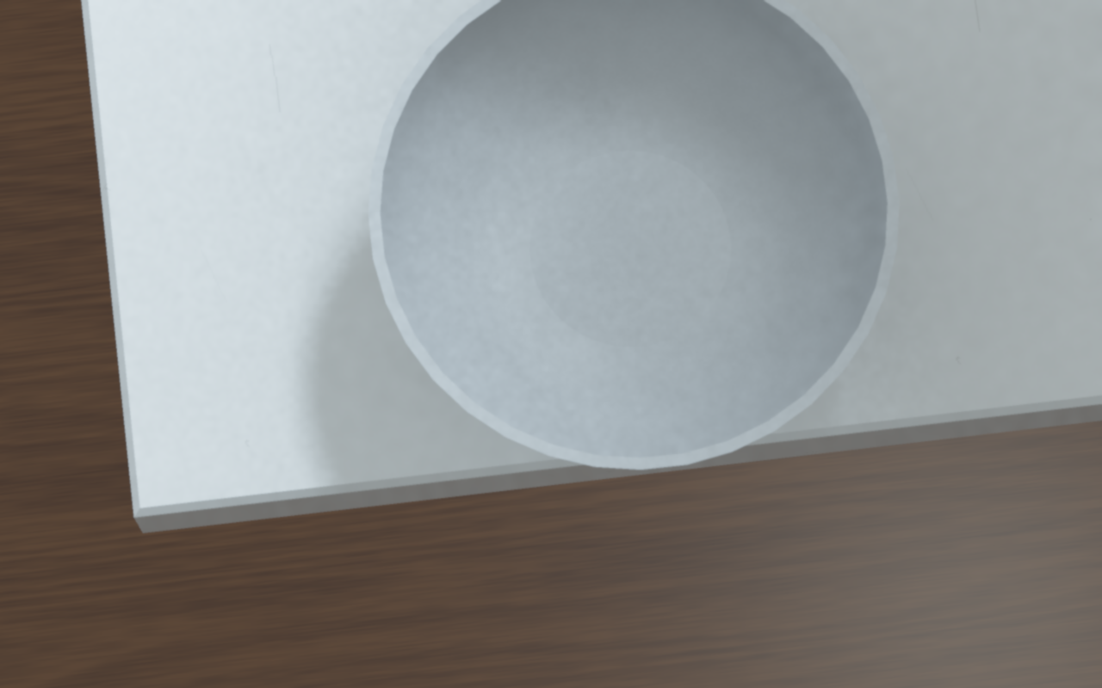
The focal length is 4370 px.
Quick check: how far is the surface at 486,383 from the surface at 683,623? 66.5 cm.
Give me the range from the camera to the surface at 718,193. 115.7 cm.
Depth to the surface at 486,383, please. 112.5 cm.
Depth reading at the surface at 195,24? 117.1 cm.
